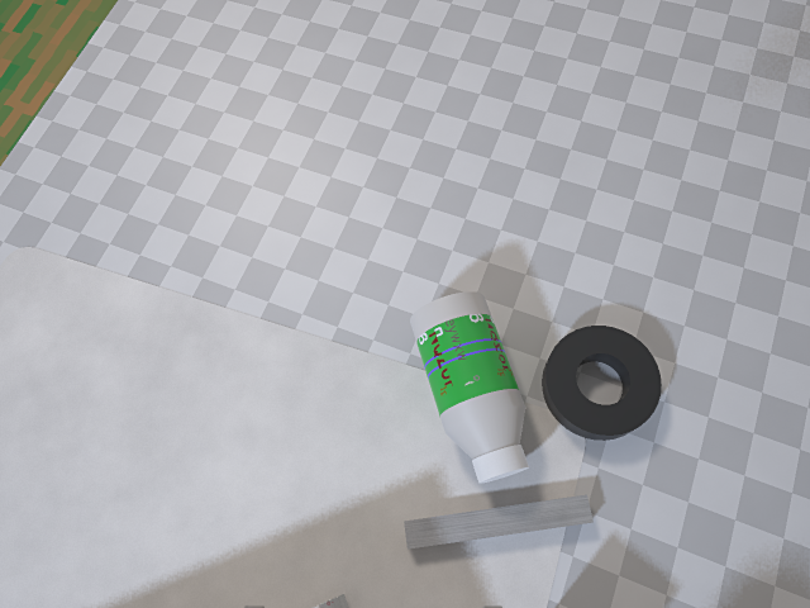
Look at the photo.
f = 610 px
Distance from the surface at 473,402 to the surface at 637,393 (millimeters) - 103 mm
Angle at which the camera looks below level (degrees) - 69°
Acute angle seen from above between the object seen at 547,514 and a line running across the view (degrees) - 8°
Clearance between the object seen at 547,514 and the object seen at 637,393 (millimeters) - 34 mm
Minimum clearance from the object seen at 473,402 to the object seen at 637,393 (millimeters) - 18 mm
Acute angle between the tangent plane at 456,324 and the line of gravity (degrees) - 89°
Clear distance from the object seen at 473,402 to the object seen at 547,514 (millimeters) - 15 mm
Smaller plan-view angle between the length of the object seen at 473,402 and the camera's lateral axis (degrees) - 74°
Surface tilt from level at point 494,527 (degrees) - 0°
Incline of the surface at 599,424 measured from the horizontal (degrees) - 0°
